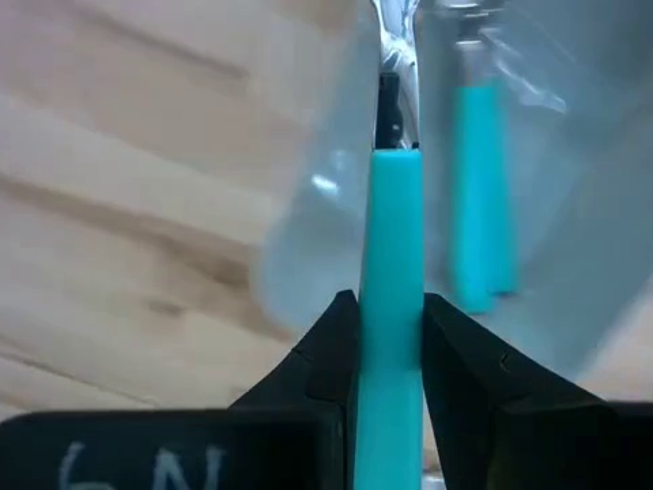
Pixel 563,150 and pixel 55,22: distance? In cm, please. Leave out the unit. 25.5
The teal-handled spoon at 389,204 and pixel 464,83: distance? In cm, please. Leave out the unit. 12.6
Pixel 304,104 and pixel 610,255: distance? In cm, please. Leave out the unit. 18.3
Pixel 479,281 and pixel 151,214: distance? In cm, please. Leave out the unit. 18.2
pixel 55,22 or the teal-handled spoon at 389,204 nearer to camera teal-handled spoon at 389,204
Need depth of pixel 464,83 from the camera. In cm, please. Leave out the unit. 19.3
